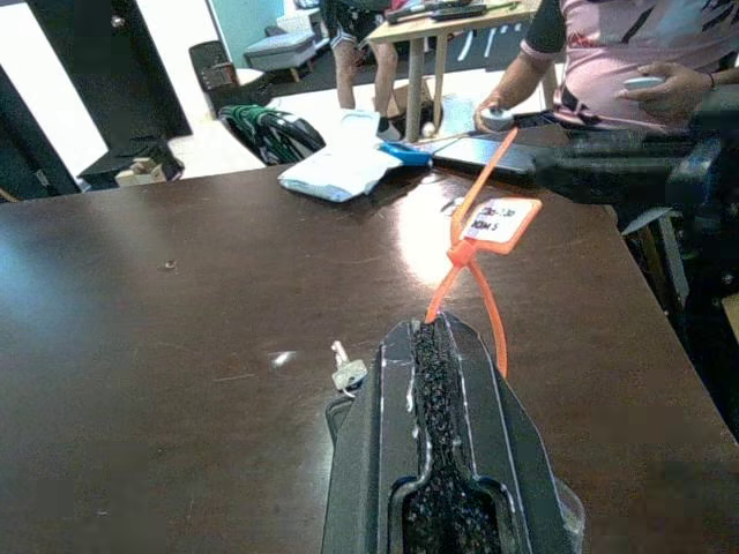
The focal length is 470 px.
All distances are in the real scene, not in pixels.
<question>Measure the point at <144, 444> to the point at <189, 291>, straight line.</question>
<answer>Roughly 7 inches.</answer>
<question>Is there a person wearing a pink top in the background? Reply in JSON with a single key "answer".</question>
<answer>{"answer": "yes"}</answer>
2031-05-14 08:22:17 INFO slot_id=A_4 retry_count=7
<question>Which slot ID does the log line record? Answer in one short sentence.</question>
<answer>The log line records slot ID A_4.</answer>
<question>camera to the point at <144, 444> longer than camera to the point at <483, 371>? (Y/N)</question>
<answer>Y.</answer>
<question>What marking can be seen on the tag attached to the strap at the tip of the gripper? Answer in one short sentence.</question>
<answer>The tag has dark handwriting on a white label.</answer>
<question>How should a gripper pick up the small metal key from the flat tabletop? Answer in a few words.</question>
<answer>Pinch its head gently from above.</answer>
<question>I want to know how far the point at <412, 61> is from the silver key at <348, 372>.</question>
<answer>Roughly 49 inches.</answer>
